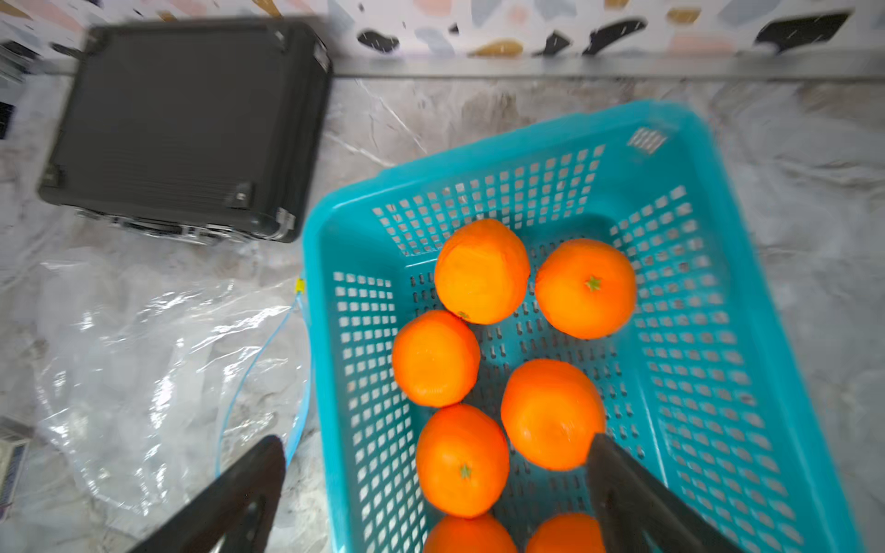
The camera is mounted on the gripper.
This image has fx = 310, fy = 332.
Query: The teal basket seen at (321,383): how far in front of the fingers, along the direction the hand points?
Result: It's 8.8 cm.
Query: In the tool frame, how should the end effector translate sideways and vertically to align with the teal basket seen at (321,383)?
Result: The gripper should go 7.6 cm left and 6.1 cm down.
